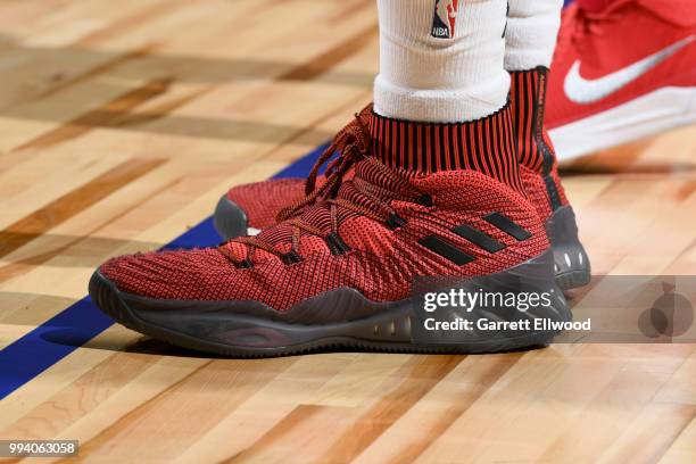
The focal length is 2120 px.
The red knit sneaker upper @ (353, 237) is roughly eleven centimetres across.
In actual size, the bigger of the red sock cuff @ (449, 146) and the sneaker outsole @ (315, 337) is the sneaker outsole.
The red knit sneaker upper @ (353, 237) has a depth from the camera of one hundred forty-five centimetres.
Between the red basketball sneaker @ (366, 256) and the sneaker outsole @ (315, 337), the distance is seven centimetres.
The physical length of the red knit sneaker upper @ (353, 237) comes to roughly twenty-nine centimetres.
The longest measurement of the red basketball sneaker @ (366, 256) is around thirty-one centimetres.
